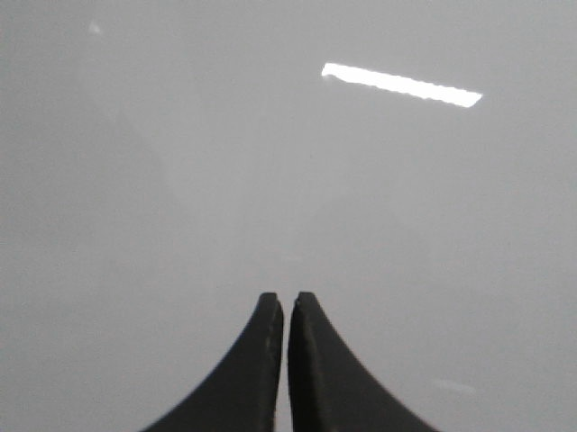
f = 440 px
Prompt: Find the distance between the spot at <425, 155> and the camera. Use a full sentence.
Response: By my estimate, the spot at <425, 155> is 29.3 centimeters from the camera.

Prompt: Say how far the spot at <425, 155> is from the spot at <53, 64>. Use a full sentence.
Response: The segment joining the spot at <425, 155> and the spot at <53, 64> has a length of 25.2 centimeters.

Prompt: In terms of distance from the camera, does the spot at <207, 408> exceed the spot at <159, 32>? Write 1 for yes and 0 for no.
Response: 0

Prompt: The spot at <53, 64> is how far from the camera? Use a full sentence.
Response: In this image, the depth of the spot at <53, 64> is roughly 29.7 centimeters.

